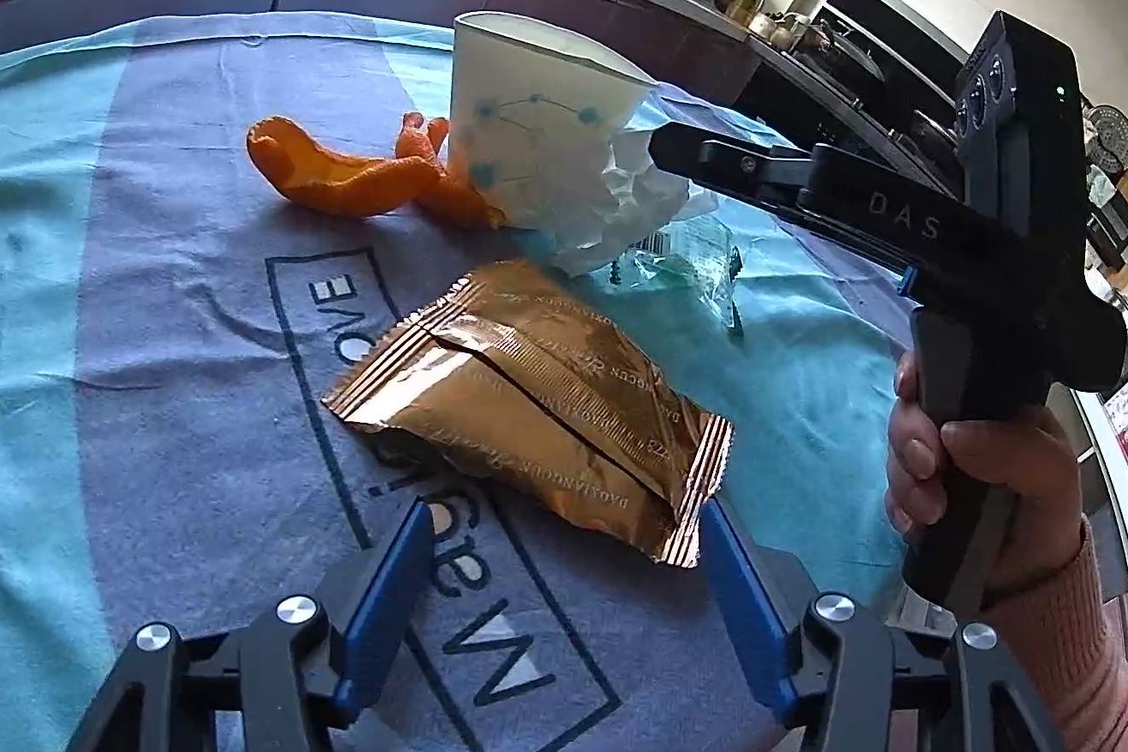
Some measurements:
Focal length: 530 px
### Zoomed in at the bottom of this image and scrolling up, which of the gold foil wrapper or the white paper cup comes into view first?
the gold foil wrapper

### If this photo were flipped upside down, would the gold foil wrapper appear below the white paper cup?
no

